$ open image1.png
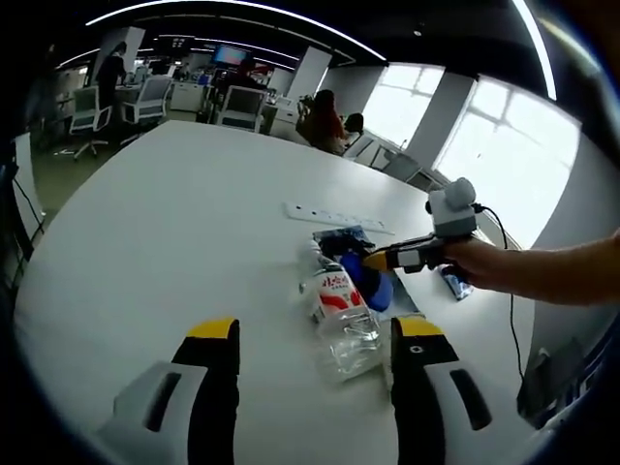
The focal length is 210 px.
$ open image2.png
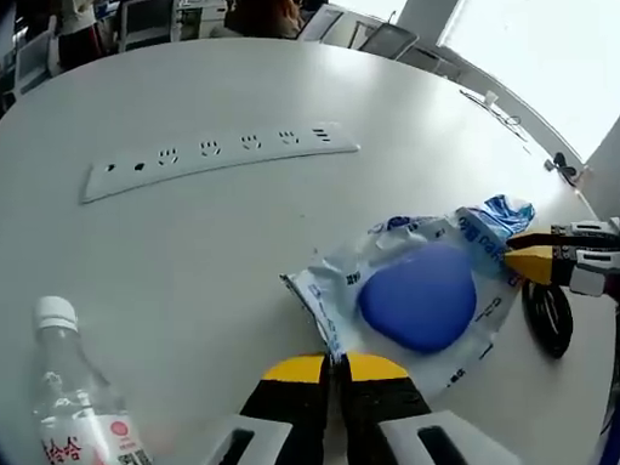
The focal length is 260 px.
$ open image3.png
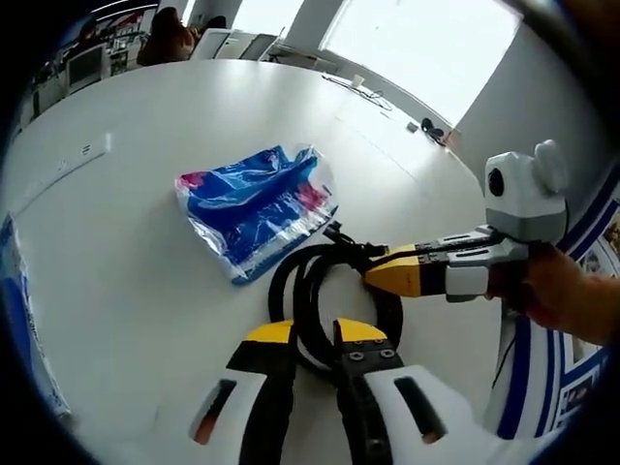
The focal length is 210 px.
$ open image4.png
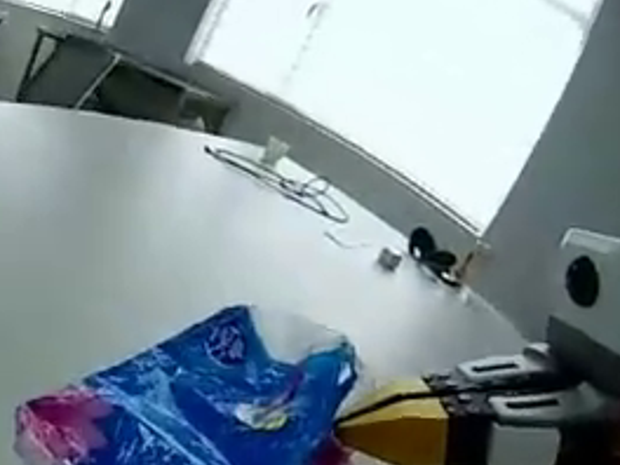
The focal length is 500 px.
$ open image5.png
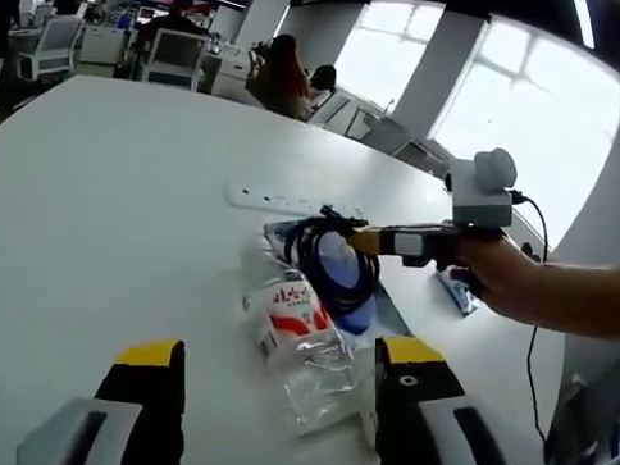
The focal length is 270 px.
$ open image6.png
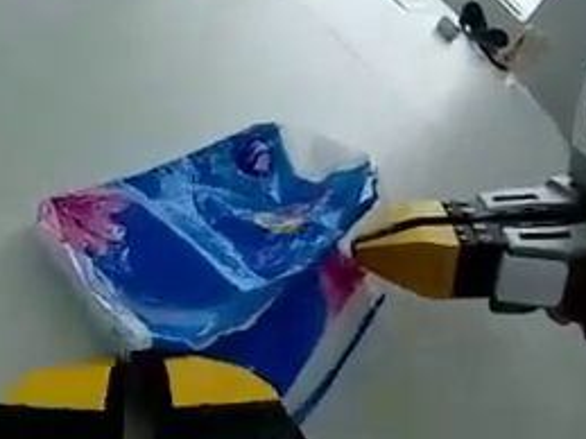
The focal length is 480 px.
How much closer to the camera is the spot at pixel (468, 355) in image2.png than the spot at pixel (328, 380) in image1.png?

2.6 cm.

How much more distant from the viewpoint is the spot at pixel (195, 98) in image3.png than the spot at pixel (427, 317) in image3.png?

9.0 cm.

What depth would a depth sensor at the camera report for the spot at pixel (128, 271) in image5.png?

19.6 cm.

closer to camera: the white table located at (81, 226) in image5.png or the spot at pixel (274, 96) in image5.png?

The white table located at (81, 226) in image5.png.

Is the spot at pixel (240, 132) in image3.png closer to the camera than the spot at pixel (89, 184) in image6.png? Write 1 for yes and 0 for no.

0

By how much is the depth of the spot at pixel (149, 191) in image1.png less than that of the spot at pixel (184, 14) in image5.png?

133.7 cm.

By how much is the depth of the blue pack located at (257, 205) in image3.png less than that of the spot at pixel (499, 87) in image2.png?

131.5 cm.

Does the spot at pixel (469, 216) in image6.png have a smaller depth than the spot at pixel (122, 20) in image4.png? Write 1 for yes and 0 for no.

1

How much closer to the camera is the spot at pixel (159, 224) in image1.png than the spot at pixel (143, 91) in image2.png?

5.3 cm.

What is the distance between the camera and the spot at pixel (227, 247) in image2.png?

16.9 cm.

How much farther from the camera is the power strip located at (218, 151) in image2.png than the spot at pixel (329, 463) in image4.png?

4.9 cm.

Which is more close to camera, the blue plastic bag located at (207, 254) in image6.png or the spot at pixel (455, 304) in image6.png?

The blue plastic bag located at (207, 254) in image6.png.

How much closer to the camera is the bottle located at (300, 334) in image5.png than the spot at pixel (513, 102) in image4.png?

188.6 cm.

